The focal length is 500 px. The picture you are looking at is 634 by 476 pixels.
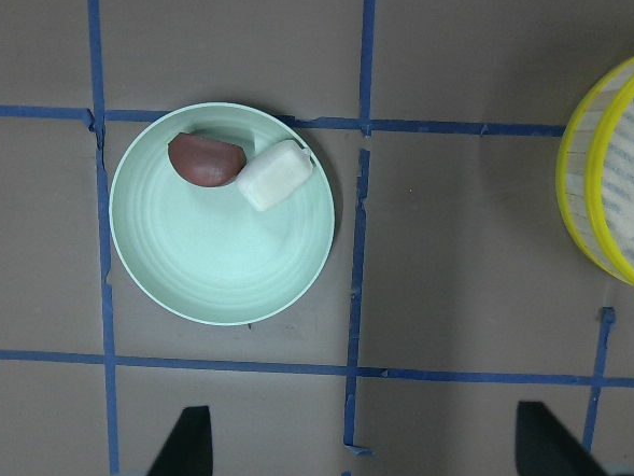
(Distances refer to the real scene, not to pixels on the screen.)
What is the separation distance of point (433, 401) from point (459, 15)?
35.6 cm

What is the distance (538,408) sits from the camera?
14.0cm

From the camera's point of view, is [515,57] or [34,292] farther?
[34,292]

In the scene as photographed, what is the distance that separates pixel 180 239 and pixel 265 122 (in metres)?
0.134

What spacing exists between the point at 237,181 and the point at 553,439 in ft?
1.078

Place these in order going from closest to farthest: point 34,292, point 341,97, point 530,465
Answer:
point 530,465 < point 341,97 < point 34,292

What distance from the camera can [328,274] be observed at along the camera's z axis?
47.0cm

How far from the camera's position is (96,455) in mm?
517

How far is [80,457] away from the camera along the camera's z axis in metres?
0.519

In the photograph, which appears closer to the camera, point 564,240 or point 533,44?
point 533,44

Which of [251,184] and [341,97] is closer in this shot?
[251,184]

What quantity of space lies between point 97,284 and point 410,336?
305mm

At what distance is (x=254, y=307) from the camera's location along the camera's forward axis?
464mm

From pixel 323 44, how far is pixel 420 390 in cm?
33.6

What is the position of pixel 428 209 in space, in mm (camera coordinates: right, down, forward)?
(102, -26, 454)

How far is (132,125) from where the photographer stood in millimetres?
450

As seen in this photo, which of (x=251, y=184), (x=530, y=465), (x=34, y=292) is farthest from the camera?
(x=34, y=292)

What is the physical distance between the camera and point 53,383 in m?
0.503

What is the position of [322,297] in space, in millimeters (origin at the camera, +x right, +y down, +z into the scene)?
(5, 57, 475)

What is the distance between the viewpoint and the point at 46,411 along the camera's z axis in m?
0.509

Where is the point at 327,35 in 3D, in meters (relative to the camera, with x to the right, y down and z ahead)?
(0.009, -0.174, 0.428)

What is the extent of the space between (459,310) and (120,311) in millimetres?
326

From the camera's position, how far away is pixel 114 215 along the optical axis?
437mm
